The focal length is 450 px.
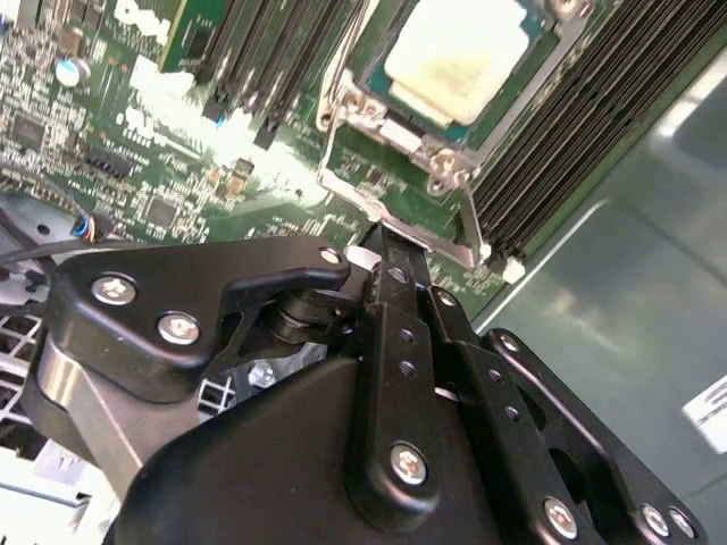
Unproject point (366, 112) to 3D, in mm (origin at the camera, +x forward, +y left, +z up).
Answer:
(177, -2, 62)

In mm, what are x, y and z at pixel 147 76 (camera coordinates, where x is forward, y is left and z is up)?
(172, 82, 75)

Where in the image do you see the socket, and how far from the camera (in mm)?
(399, 103), 176 mm

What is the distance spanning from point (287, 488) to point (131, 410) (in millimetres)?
26

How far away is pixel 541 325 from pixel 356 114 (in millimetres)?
121

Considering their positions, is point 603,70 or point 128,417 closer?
point 128,417

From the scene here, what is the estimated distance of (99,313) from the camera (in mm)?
64

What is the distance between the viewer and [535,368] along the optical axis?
0.113m

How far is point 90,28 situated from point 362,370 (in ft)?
0.541

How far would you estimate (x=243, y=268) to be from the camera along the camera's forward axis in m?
0.092

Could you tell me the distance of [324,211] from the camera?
0.675 feet

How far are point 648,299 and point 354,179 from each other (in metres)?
0.123

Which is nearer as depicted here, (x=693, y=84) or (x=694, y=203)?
(x=694, y=203)

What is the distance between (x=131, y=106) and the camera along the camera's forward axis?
0.178 metres

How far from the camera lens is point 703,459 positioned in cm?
12.3

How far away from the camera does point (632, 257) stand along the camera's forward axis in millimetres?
173

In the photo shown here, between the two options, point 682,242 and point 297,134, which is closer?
point 682,242

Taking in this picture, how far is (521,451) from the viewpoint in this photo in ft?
0.246
